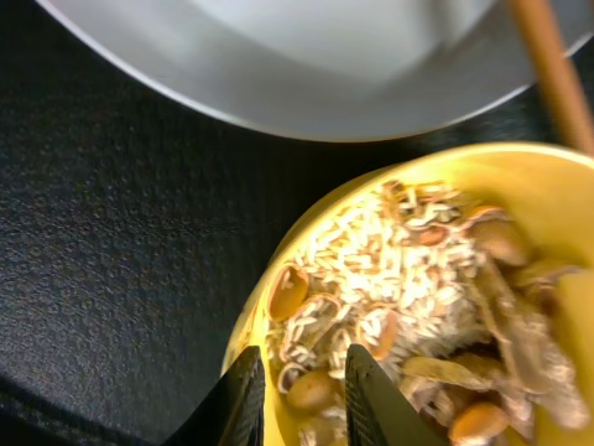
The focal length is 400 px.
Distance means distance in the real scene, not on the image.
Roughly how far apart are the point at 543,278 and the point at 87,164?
0.432 ft

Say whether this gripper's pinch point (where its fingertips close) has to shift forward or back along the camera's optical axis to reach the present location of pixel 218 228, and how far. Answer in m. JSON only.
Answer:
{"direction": "forward", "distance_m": 0.028}

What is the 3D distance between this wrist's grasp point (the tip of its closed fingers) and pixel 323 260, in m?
0.028

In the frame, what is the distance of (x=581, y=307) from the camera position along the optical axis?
11.3cm

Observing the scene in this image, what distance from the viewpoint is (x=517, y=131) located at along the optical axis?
13.1 cm

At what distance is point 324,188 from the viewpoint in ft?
0.412

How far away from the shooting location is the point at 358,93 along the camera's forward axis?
11.1cm

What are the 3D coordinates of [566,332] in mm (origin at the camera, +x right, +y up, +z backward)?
(80, -33, -116)

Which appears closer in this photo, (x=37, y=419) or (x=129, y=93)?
(x=129, y=93)

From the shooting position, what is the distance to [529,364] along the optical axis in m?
0.107

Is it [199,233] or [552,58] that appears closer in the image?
[552,58]

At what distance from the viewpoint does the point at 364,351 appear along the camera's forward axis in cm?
8.8

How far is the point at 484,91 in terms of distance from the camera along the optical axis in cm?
10.8

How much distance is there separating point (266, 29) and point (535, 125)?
0.304 ft

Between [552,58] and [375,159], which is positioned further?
[375,159]

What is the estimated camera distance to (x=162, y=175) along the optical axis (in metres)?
0.116

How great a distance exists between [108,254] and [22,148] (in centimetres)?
3.6

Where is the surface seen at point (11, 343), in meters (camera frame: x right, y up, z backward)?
(-0.086, -0.036, -0.122)

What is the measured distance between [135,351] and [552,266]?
12.9cm

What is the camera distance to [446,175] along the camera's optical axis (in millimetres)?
108

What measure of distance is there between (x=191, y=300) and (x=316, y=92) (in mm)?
74

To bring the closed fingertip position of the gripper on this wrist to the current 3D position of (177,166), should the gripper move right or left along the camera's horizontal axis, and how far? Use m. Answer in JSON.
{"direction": "left", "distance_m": 0.036}

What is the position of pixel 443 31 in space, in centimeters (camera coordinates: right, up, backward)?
(4.3, 5.6, -11.7)

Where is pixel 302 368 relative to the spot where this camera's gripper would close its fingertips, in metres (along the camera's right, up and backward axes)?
(0.000, -0.007, -0.017)
